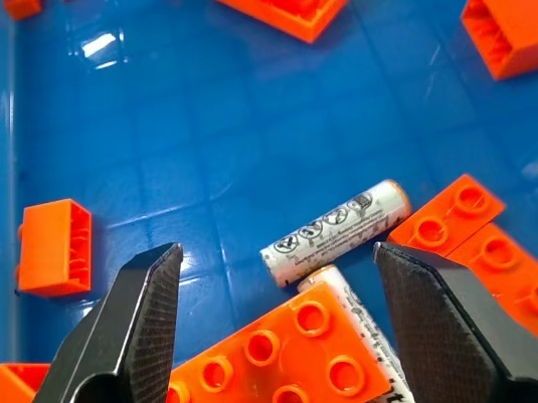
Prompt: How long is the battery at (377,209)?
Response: 52 millimetres

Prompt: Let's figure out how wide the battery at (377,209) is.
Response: 14 millimetres

